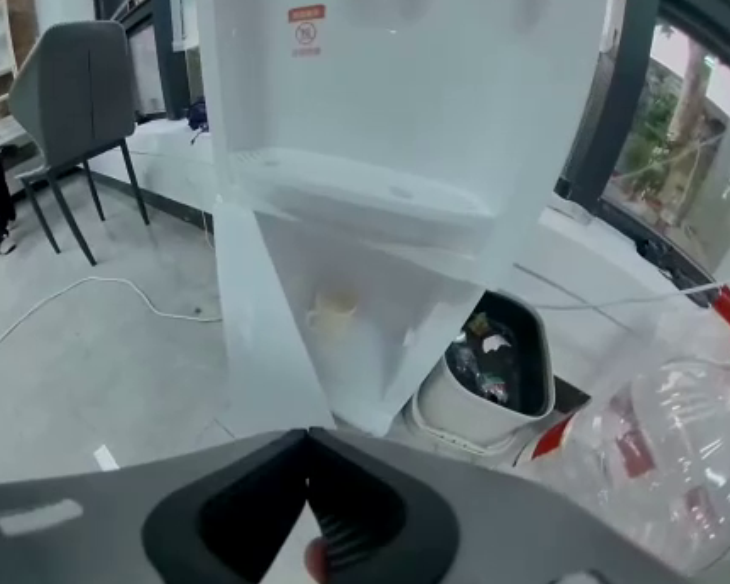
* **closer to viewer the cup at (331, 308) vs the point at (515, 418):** The point at (515, 418).
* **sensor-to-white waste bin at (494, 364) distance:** 0.468 m.
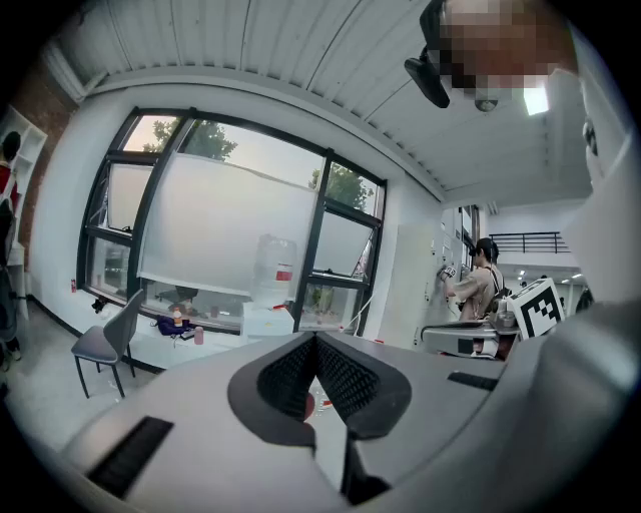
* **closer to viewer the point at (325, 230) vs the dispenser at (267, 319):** The dispenser at (267, 319).
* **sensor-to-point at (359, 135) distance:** 1.491 m.
